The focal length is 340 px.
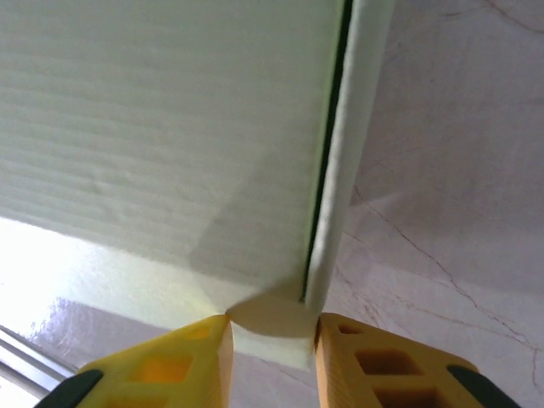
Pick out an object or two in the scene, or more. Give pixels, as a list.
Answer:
- paper box (166, 124)

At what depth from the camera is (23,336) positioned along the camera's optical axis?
0.208 m

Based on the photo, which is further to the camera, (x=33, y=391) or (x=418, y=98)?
(x=33, y=391)

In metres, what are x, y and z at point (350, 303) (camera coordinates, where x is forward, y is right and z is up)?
(0.119, 0.027, -0.035)

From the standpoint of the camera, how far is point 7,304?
0.648ft

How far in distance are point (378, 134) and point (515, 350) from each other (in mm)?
81

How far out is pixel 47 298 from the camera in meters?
0.181

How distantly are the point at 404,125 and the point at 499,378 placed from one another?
9.1 centimetres

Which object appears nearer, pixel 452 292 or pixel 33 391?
pixel 452 292

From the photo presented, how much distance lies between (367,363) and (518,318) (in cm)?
6.1

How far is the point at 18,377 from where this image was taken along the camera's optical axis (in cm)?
23.8

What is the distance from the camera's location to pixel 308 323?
84 mm

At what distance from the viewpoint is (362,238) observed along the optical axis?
4.21 inches

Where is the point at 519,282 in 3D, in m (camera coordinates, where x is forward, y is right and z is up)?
(0.097, 0.070, -0.022)

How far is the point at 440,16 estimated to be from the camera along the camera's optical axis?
7.7cm

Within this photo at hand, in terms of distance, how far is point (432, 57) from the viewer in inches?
3.17

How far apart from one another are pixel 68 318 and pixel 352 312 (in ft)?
0.504

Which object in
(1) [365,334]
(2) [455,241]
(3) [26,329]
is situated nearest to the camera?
(1) [365,334]
